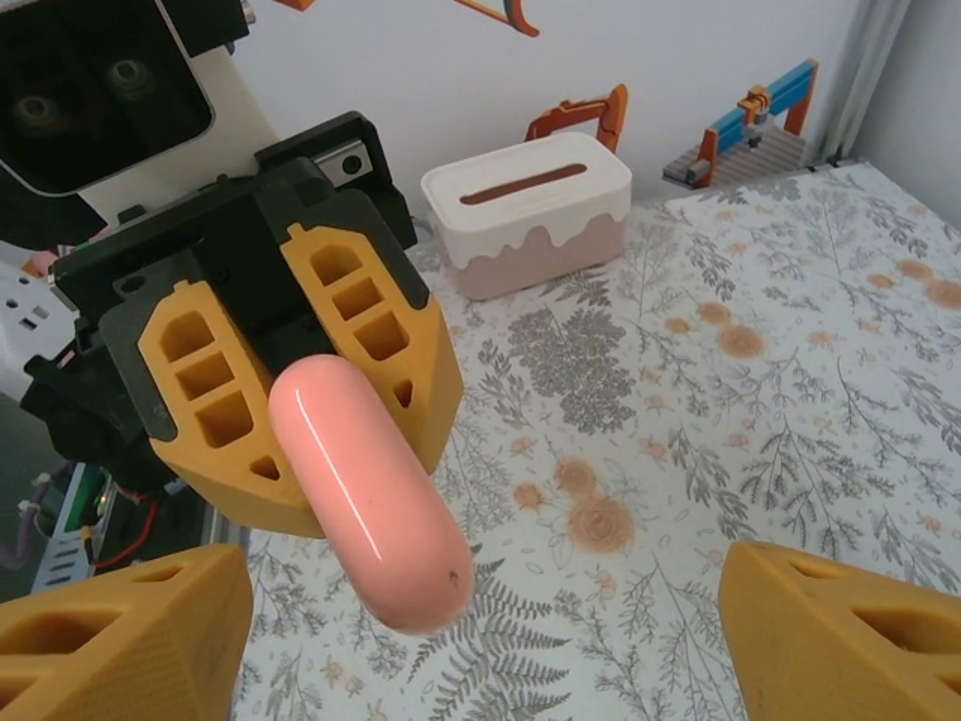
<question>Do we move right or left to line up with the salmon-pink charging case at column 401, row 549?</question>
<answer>I'm going with left.</answer>
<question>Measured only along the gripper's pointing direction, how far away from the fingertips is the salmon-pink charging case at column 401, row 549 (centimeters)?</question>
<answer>Approx. 0.6 centimeters.</answer>
